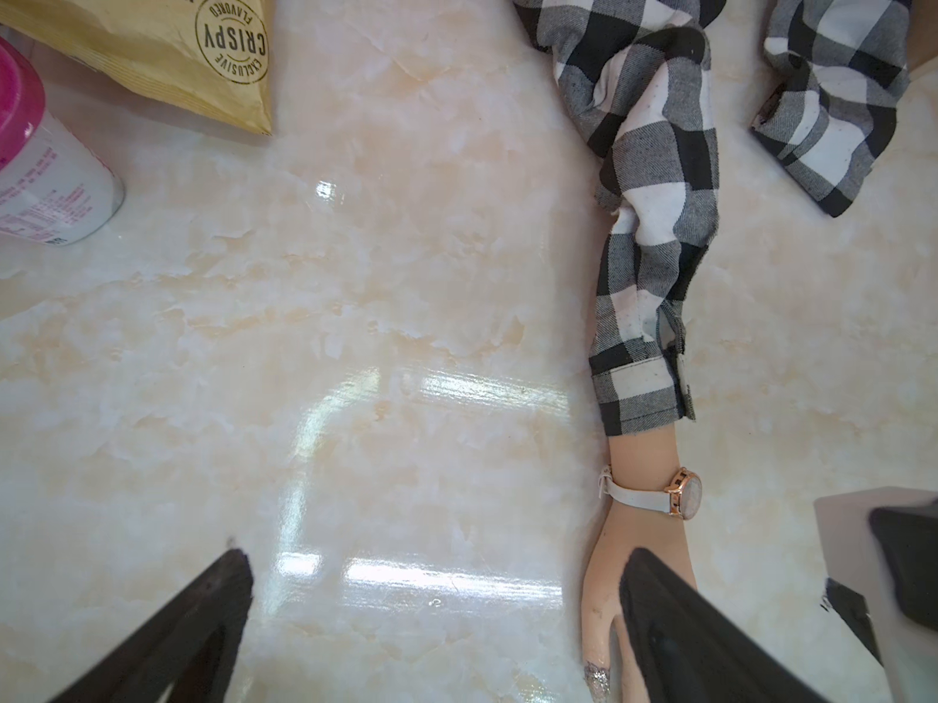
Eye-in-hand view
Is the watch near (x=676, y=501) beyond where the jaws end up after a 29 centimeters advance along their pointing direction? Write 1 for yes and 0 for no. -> 0
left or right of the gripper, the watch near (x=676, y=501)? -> Right
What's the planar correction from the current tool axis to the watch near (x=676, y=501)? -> Right by 14.9 centimeters, down by 10.8 centimeters
